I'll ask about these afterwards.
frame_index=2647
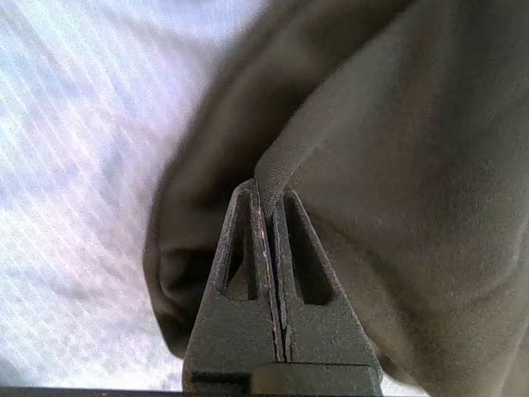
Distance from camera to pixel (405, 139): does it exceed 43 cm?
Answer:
no
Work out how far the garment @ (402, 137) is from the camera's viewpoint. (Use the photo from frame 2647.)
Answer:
18.9 cm
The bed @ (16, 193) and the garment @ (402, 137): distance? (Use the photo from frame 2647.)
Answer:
19.9 cm
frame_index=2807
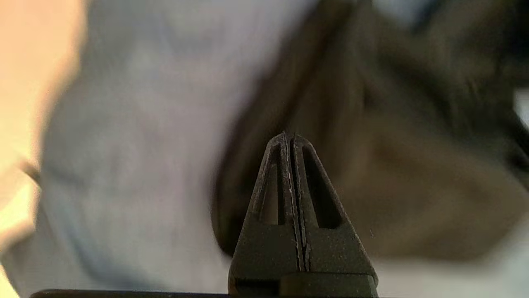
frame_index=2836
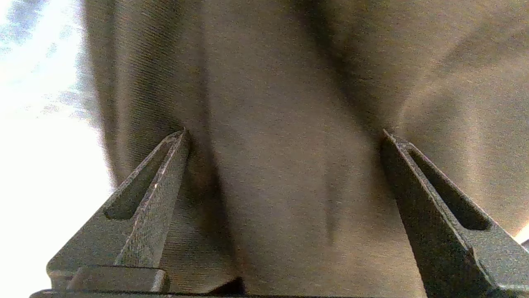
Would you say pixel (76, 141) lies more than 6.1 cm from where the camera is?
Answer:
yes
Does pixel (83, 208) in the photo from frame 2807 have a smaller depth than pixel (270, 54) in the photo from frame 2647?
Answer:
no
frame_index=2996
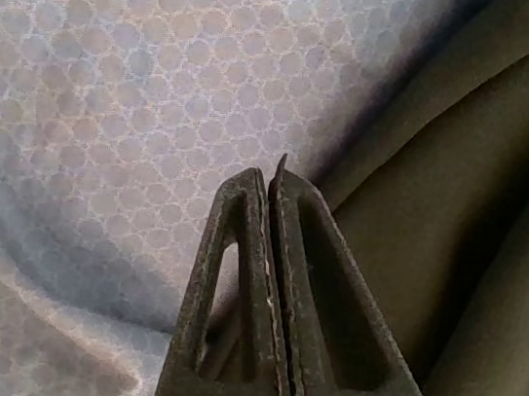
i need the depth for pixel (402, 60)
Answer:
19.6 cm
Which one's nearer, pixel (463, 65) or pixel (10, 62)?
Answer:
pixel (10, 62)
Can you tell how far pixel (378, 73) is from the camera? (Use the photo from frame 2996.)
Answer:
19.4 cm
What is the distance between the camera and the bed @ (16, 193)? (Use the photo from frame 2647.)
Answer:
17.1 cm
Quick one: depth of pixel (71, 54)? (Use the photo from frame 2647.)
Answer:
16.5 cm
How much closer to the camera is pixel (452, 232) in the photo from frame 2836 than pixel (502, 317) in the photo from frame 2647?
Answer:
10.7 cm
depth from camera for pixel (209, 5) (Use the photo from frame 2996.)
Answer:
16.3 cm
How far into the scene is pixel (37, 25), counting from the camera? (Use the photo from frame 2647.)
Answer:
16.2 cm
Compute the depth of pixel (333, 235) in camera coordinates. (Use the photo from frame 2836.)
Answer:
13.7 cm
